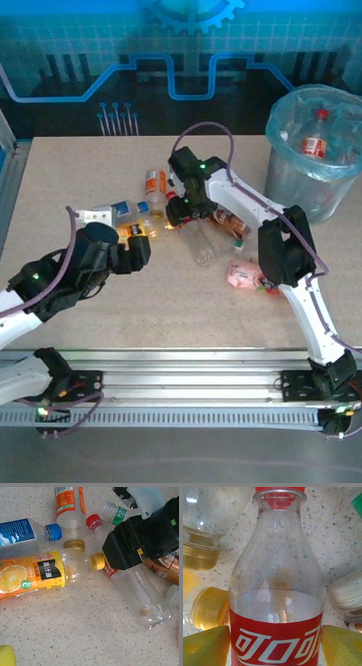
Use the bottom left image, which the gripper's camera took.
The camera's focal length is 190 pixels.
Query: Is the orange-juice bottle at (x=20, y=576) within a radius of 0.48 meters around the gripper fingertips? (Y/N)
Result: Y
